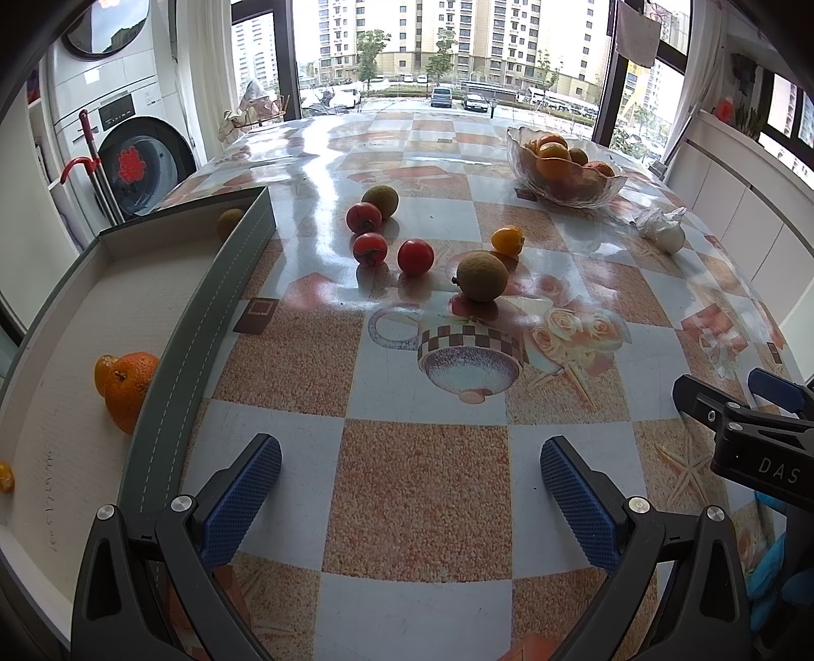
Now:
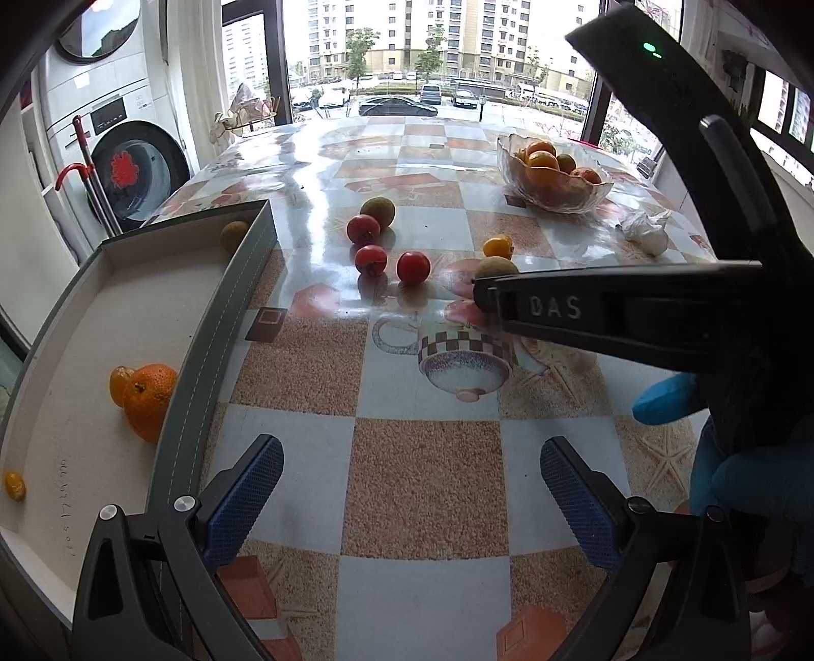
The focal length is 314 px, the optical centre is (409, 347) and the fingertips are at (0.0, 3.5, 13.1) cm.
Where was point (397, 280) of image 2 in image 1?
[398, 270]
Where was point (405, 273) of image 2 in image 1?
[406, 263]
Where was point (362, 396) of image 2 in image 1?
[353, 395]
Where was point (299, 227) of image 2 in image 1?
[299, 217]
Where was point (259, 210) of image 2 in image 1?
[256, 197]
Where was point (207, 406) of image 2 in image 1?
[190, 399]
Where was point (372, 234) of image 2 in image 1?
[372, 223]
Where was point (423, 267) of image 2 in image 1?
[426, 256]
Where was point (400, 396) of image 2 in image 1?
[395, 395]
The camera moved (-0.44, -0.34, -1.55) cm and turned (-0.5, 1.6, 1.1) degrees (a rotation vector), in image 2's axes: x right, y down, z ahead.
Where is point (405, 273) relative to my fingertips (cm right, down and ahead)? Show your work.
In image 1: (406, 263)
Lens distortion: small
With the camera's turn undone = (406, 263) rotated by (0.5, -1.6, -1.1) degrees = (396, 260)
Shift in y = 260 − 273 = -13 px
Pixels from centre = 260 − 347 = -87 px
Depth = (focal length × move down − pixels from centre × move ahead) ÷ shift = (314 × (-0.34) − (-87) × (-1.55)) ÷ (-13) = (-106.76 − 134.85) ÷ (-13) = -241.61 ÷ (-13) = 18.6 cm
Right of the camera = (x − centre x) × depth ÷ focal length = (405 − 409) × 18.6 ÷ 314 = -0.2 cm
Down from the camera = (y − centre y) × depth ÷ focal length = (273 − 347) × 18.6 ÷ 314 = -4.4 cm
From the fingertips = (right, down, depth) − fingertips = (-0.2, -4.4, 18.6) − (0.0, 3.5, 13.1) = (-0.2, -7.9, 5.5) cm
If I closed now, would that point be between the fingertips? no
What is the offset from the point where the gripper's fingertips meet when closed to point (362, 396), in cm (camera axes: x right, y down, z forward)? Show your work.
In image 1: (353, 395)
Lens distortion: small
With the camera's turn undone = (353, 395) rotated by (0.5, -1.6, -1.1) degrees = (345, 394)
Shift in x = 345 − 362 = -17 px
Pixels from centre = 345 − 409 = -64 px
Depth = (focal length × move right − pixels from centre × move ahead) ÷ shift = (314 × (-0.44) − (-64) × (-1.55)) ÷ (-17) = (-138.16 − 99.2) ÷ (-17) = -237.36 ÷ (-17) = 14.0 cm
Right of the camera = (x − centre x) × depth ÷ focal length = (362 − 409) × 14.0 ÷ 314 = -2.1 cm
Down from the camera = (y − centre y) × depth ÷ focal length = (396 − 347) × 14.0 ÷ 314 = 2.2 cm
From the fingertips = (right, down, depth) − fingertips = (-2.1, 2.2, 14.0) − (0.0, 3.5, 13.1) = (-2.1, -1.3, 0.9) cm
If I closed now, would that point be between the fingertips? maybe
